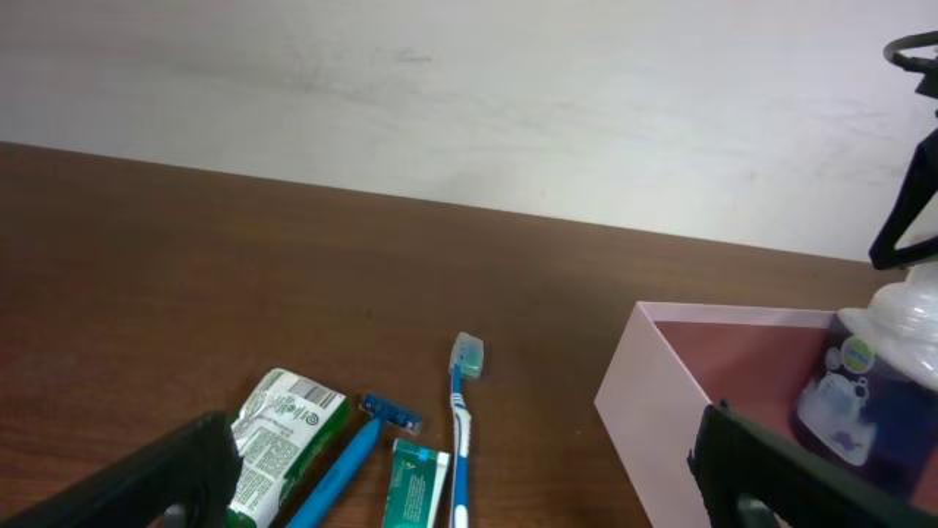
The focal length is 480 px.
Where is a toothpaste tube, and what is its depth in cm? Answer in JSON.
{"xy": [421, 464], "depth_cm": 27.1}
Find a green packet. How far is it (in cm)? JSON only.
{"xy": [295, 411], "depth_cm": 26.2}
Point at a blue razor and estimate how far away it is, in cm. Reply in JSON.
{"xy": [389, 412], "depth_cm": 29.9}
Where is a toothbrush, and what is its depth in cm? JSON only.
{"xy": [466, 354], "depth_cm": 35.6}
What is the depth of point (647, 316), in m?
0.304
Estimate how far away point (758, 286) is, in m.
0.570
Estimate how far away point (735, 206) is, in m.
0.645
